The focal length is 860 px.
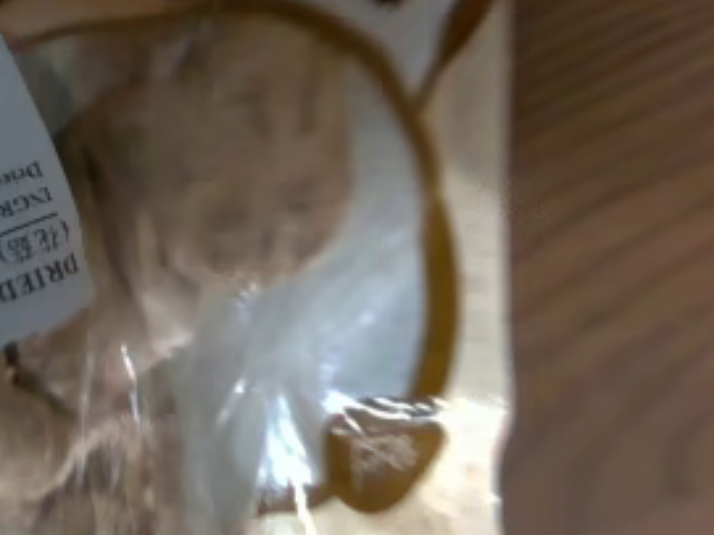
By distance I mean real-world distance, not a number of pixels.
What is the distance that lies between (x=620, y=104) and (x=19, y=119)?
0.110m

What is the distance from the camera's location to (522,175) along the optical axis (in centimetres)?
15.9

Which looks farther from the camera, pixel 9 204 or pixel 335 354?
pixel 335 354

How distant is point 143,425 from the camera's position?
116 mm

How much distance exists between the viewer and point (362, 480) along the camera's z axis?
15.5 cm

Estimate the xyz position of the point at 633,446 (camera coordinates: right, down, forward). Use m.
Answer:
(0.053, 0.035, 0.176)

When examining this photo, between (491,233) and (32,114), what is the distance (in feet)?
0.292

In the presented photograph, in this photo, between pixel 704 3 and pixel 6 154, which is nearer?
pixel 6 154

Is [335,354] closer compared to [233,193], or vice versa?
[233,193]

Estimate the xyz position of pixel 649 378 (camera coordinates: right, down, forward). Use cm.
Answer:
(5.5, 2.1, 17.4)

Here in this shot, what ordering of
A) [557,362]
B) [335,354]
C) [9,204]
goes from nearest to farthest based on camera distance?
[9,204] → [335,354] → [557,362]

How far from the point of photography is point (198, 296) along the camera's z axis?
11.4 cm

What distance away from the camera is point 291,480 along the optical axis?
0.149 meters

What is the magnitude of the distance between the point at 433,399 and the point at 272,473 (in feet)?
0.106

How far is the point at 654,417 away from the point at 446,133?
0.073 metres

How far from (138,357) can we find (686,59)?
0.366 feet

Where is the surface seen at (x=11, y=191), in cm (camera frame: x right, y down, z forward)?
(-3.7, -0.8, 8.8)

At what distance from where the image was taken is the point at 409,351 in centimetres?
15.3

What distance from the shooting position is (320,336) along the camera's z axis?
143mm

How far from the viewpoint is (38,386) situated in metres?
0.094

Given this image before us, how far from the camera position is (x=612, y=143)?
0.533ft

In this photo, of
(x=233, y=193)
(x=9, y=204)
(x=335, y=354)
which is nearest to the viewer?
(x=9, y=204)
